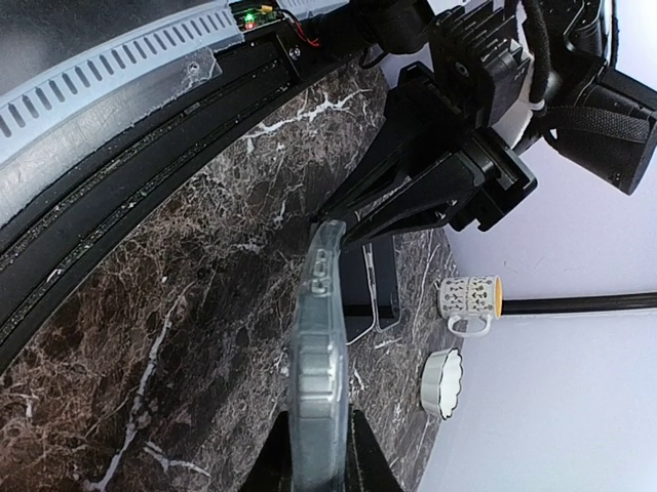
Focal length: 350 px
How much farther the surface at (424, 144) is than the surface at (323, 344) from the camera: 0.125m.
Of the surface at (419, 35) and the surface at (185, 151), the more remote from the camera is the surface at (419, 35).
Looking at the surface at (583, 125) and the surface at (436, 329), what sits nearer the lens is the surface at (583, 125).
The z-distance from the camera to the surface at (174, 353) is 0.234m.
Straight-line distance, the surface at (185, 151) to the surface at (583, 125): 0.275m.
